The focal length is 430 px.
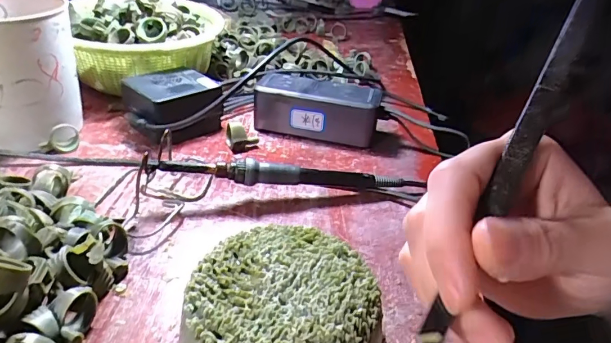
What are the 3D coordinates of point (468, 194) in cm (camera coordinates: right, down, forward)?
(5.2, 0.7, 13.7)

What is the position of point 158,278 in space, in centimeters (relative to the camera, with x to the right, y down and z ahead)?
(-9.6, 7.0, 28.2)

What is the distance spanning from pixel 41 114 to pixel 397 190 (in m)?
0.323

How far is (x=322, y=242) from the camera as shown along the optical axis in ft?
0.837

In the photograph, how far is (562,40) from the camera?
16.2cm

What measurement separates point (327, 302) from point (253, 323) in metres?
0.038

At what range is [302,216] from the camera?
34.7 centimetres

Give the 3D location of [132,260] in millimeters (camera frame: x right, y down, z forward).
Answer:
(-117, 60, 293)

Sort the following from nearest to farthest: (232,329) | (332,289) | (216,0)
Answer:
1. (232,329)
2. (332,289)
3. (216,0)

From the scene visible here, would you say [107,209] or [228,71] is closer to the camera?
[107,209]

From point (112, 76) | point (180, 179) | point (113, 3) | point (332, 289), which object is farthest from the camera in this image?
point (113, 3)

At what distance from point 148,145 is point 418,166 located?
0.872 feet

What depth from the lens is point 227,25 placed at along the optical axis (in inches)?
27.34

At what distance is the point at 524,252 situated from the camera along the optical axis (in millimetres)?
127

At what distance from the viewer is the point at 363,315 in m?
0.213

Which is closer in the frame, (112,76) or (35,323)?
(35,323)

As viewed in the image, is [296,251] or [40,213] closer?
[296,251]

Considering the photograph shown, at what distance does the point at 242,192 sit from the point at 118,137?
6.19 inches

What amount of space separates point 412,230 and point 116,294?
0.660ft

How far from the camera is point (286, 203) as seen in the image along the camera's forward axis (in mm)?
361

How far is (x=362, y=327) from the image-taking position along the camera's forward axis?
20.9 centimetres

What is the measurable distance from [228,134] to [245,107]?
0.073 meters

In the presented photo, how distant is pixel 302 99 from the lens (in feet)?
1.440
